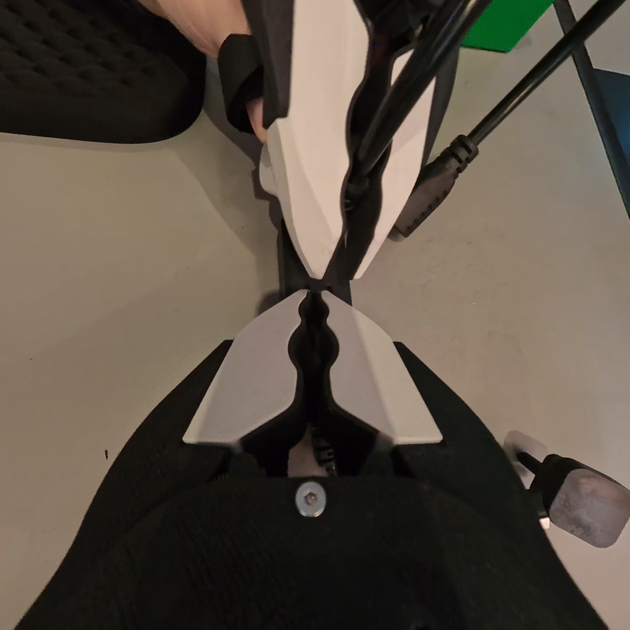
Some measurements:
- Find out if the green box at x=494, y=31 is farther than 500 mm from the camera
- No.
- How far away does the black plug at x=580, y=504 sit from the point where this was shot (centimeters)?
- Roughly 13.1 cm.
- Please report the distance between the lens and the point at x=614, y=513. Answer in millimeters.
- Roughly 130 mm.
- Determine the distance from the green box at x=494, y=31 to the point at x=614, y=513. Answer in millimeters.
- Roughly 376 mm.
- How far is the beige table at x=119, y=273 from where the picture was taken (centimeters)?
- Roughly 15.4 cm.
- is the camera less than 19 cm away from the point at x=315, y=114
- Yes.
